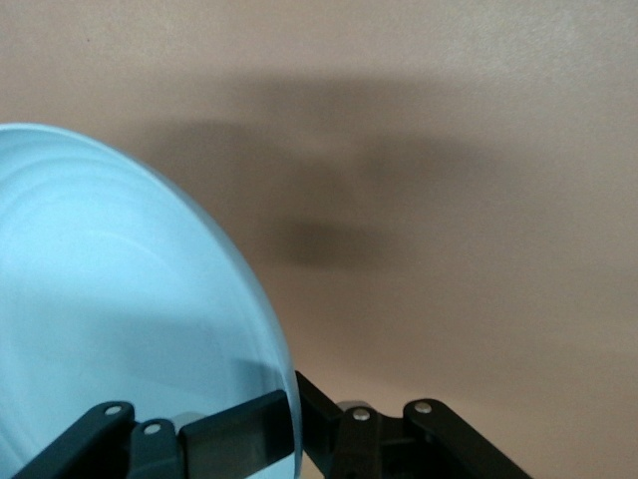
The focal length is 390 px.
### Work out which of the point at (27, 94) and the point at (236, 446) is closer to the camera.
The point at (236, 446)

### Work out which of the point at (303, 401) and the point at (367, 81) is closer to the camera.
The point at (303, 401)

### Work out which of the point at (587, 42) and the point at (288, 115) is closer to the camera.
The point at (587, 42)

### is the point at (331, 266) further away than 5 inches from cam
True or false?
True

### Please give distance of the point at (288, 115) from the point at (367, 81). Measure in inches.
2.3 inches

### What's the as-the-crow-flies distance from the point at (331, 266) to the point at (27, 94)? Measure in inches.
11.2 inches

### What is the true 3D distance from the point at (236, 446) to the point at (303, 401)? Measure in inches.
1.4 inches

